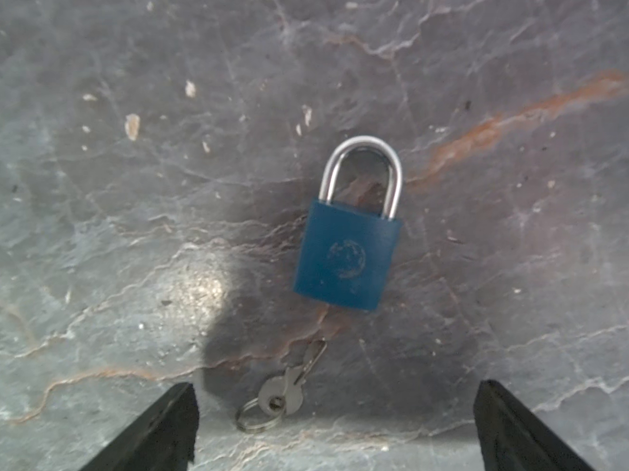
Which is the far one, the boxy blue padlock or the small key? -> the small key
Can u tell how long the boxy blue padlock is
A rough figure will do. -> approx. 4cm
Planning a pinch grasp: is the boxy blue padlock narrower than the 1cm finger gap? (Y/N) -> N
